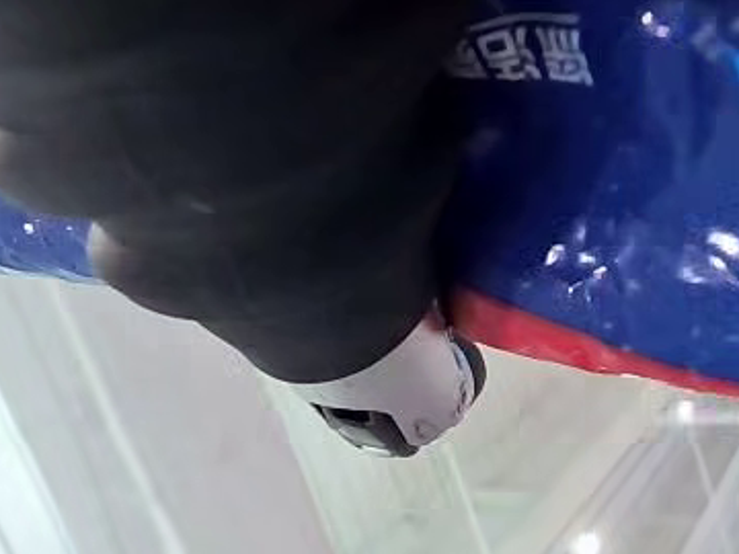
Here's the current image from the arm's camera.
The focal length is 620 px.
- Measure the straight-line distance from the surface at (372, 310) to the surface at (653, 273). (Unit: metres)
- 0.03 m
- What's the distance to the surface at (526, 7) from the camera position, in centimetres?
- 6 cm
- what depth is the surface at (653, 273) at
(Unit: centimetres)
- 6 cm
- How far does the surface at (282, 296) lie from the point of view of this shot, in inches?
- 3 in
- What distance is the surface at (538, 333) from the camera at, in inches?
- 3 in
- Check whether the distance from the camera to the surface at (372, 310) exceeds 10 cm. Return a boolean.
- false
